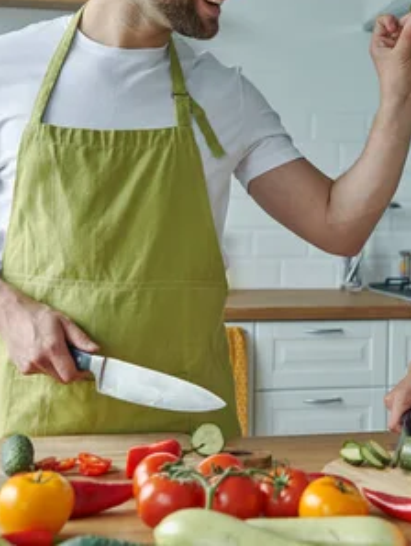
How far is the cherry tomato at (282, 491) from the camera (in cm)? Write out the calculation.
Endpoints: (283, 465), (283, 517)
Actual size ≈ 6.4 cm
Apparent size = 517 - 465 = 52 px
Focal length ≈ 1140 px
Depth = focal length · actual size / apparent size = 1140 · 6.4 / 52 = 140.3 cm
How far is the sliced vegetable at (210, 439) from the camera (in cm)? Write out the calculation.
Endpoints: (190, 440), (225, 440)
Actual size ≈ 5.2 cm
Apparent size = 225 - 190 = 35 px
Depth = focal length · actual size / apparent size = 1140 · 5.2 / 35 = 169.4 cm
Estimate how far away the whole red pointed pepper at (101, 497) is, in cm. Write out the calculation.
Endpoints: (74, 497), (133, 494)
Actual size ≈ 7.5 cm
Apparent size = √((133 - 74)² + (497 - 494)²) = 59 px
Depth = focal length · actual size / apparent size = 1140 · 7.5 / 59 = 144.9 cm
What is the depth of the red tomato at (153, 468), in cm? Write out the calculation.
Endpoints: (133, 492), (177, 455)
Actual size ≈ 7.5 cm
Apparent size = √((177 - 133)² + (492 - 455)²) = 57 px
Depth = focal length · actual size / apparent size = 1140 · 7.5 / 57 = 150.0 cm
